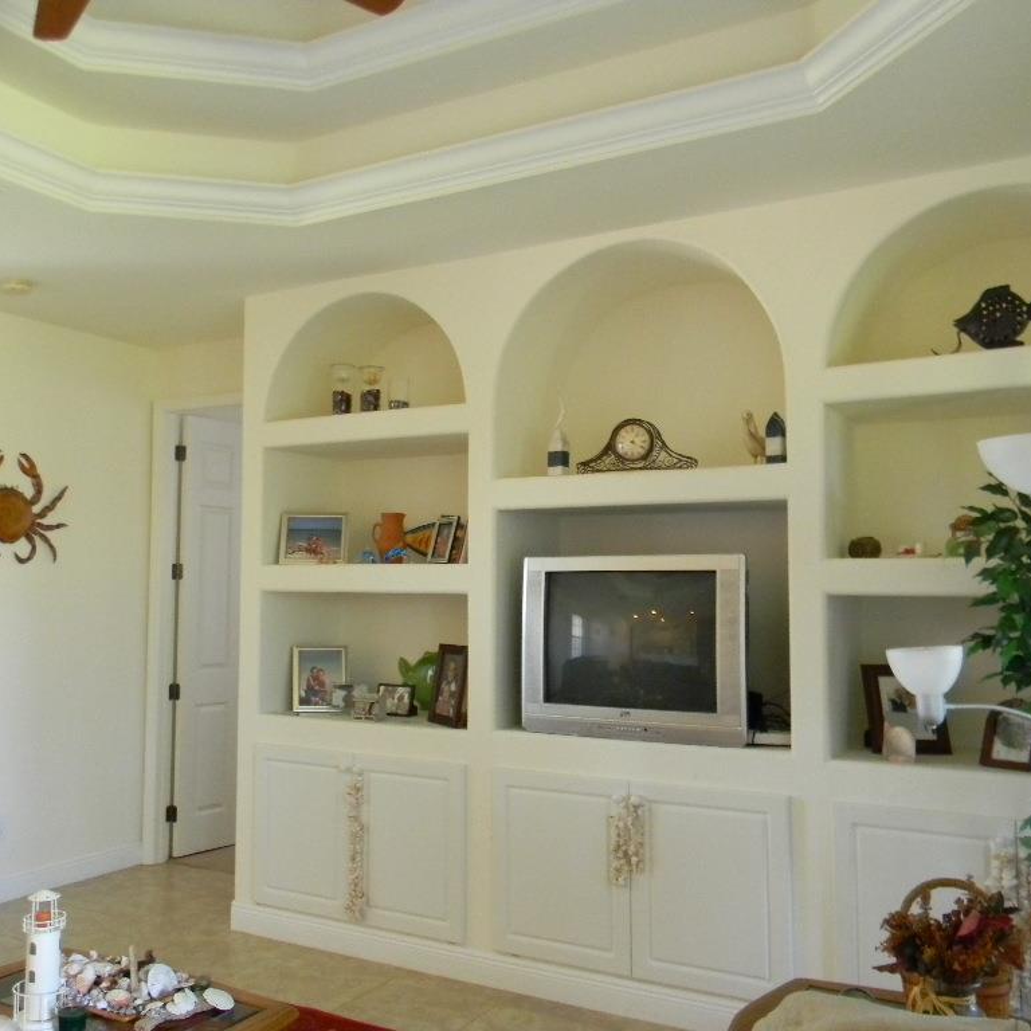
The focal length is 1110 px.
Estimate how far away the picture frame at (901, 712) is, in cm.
388.7
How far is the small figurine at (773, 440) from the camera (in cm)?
392.4
